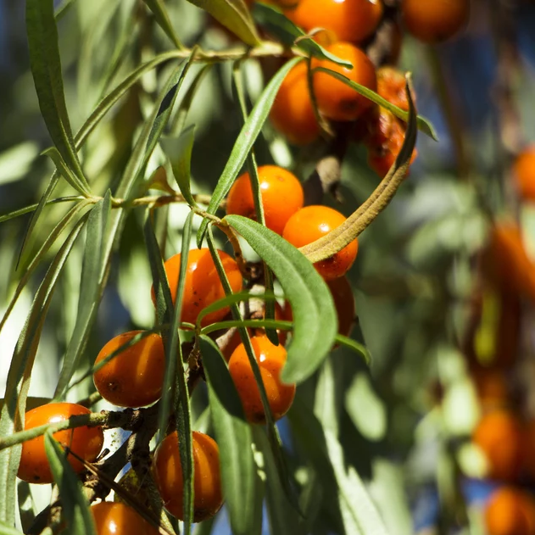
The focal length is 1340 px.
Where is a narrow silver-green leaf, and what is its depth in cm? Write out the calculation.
Position in the image: (246, 142)
Edge pixels: (197, 237), (292, 58)
Size in pixels = sqrt((292 - 197)**2 + (237 - 58)**2) = 203 px
Real size ~ 2.1 cm
Distance = focal length * real size / size in pixels = 1340 * 2.1 / 203 = 13.9 cm
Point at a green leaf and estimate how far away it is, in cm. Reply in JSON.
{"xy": [231, 443], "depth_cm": 11.9}
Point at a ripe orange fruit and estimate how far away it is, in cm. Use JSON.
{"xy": [202, 476], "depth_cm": 13.1}
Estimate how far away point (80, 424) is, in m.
0.13
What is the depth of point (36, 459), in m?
0.13
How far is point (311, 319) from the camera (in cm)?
11.6
